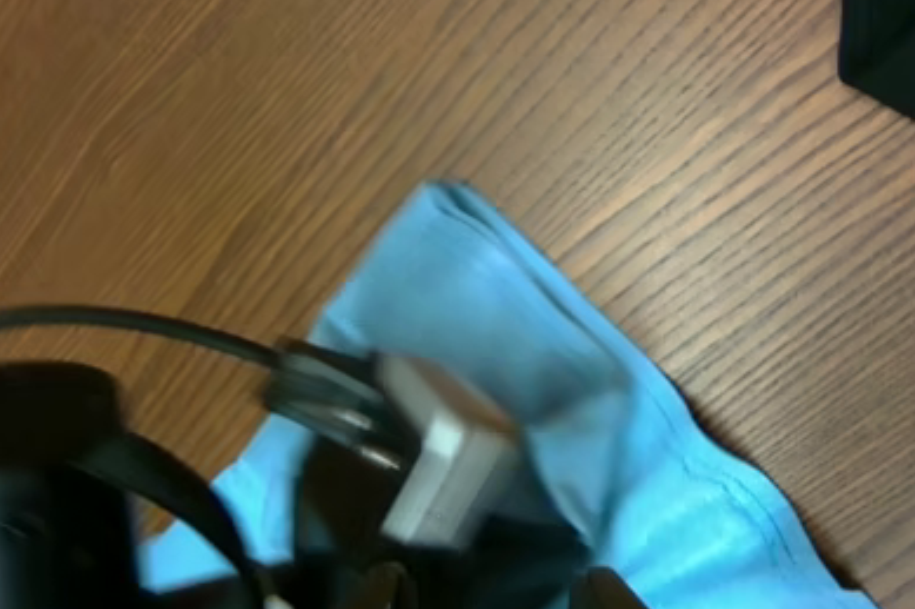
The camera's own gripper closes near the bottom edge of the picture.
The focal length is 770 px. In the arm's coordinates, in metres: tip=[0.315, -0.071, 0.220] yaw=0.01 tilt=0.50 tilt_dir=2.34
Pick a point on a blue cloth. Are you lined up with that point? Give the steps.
Blue cloth: at (457, 297)
Going straight down, the gripper lands at: (690, 375)
Offset right in the image ≈ -0.103 m
Offset up in the image ≈ 0.030 m
Image right, in the arm's axes = (cos(yaw), sin(yaw)) = (cos(0.01), sin(0.01)) = (1.000, 0.010)
Image up, in the arm's axes = (-sin(yaw), cos(yaw)) = (-0.010, 1.000)
Move = offset right · image right + offset up · image up = -0.103 · (1.000, 0.010) + 0.030 · (-0.010, 1.000) = (-0.103, 0.029) m
Target = tip + move = (0.315, -0.071) + (-0.103, 0.029) = (0.212, -0.042) m
Length of the move = √((-0.103)² + 0.029²) = 0.107 m
Lined up (within 0.02 m)? 0.107 ≥ 0.02, so no
